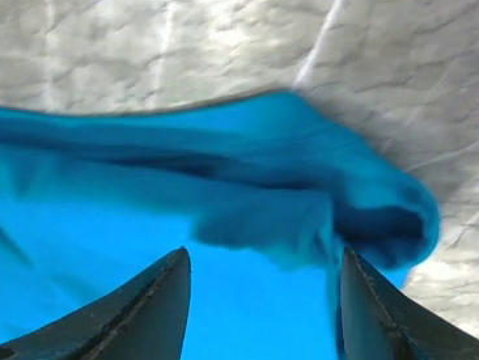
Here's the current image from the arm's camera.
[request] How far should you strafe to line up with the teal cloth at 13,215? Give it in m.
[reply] 0.089 metres left
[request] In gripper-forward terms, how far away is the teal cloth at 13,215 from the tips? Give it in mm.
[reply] 29 millimetres
